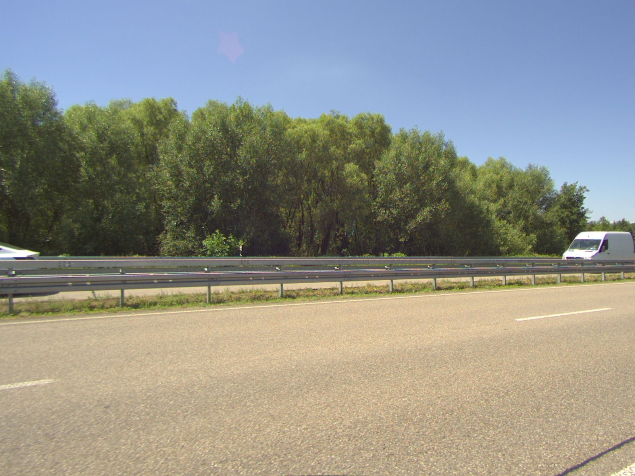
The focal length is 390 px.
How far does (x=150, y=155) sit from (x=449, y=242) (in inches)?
1133

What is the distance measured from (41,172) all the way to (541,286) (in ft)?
97.6

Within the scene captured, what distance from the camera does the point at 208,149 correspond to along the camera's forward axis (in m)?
29.0

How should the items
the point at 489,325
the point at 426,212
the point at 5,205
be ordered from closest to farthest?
the point at 489,325
the point at 5,205
the point at 426,212

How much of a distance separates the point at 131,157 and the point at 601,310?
86.8 ft

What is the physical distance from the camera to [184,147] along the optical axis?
93.4 feet

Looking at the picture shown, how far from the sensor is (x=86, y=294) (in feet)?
32.4

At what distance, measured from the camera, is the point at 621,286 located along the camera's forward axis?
14420 mm

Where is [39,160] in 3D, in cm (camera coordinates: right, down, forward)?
(-1602, -428, 2292)

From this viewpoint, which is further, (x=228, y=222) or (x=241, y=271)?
(x=228, y=222)

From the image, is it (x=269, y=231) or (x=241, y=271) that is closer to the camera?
(x=241, y=271)

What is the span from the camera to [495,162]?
187ft

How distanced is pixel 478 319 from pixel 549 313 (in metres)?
2.18

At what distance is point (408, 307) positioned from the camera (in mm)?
8950

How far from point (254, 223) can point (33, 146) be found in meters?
14.3

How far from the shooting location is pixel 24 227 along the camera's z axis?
24.8 metres

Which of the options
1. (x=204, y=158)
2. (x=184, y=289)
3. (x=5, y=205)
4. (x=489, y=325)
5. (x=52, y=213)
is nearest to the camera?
(x=489, y=325)

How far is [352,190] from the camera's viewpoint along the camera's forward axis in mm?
41438

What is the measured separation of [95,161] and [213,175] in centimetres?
870

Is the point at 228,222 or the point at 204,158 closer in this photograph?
the point at 228,222

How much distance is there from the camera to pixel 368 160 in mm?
42389

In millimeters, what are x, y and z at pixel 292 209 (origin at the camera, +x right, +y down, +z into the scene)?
(-2502, -2772, 39619)

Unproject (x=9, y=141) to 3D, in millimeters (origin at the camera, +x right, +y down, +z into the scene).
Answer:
(-17364, -5238, 22481)
